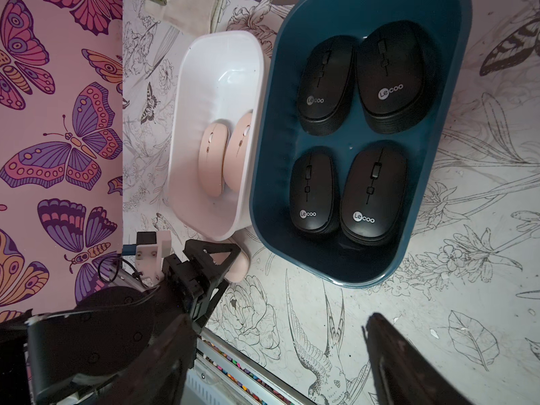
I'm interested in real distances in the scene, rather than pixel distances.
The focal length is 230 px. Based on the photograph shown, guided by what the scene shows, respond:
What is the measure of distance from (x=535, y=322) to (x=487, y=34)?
22.6cm

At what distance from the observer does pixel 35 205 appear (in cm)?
55.5

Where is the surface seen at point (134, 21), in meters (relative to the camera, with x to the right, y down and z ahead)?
(-0.320, -0.401, 0.547)

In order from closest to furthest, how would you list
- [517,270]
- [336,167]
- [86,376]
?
[86,376] < [517,270] < [336,167]

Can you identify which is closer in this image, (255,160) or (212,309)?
(255,160)

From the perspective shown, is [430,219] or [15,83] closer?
[430,219]

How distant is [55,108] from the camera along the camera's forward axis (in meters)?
0.564

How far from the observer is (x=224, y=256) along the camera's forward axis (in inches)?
13.07

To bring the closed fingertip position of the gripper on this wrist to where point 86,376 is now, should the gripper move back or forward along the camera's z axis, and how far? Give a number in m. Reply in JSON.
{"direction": "forward", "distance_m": 0.063}

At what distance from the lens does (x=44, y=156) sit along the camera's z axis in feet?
1.827

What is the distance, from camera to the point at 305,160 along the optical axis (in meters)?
0.271

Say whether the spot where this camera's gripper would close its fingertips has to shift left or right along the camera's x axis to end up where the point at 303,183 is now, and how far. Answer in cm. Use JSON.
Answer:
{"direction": "right", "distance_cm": 3.5}

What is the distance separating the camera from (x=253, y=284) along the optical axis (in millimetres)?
361

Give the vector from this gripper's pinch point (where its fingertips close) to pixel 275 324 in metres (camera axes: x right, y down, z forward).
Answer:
(0.004, 0.119, 0.244)

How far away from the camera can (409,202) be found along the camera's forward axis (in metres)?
0.214

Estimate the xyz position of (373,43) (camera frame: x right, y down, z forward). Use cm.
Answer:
(10.2, -14.6, 21.7)

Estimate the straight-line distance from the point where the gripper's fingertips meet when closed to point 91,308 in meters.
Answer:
0.157

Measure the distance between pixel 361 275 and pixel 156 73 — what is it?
0.550 metres

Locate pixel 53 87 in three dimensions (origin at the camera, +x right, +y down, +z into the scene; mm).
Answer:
(-515, -257, 559)

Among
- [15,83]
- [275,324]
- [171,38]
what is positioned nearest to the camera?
[275,324]

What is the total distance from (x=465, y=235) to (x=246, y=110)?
12.01 inches

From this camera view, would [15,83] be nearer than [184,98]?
No

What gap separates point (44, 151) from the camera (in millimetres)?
556

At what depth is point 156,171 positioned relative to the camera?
519 mm

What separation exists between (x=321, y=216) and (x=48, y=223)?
679mm

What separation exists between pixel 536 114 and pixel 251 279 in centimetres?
35.4

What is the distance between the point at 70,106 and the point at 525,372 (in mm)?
892
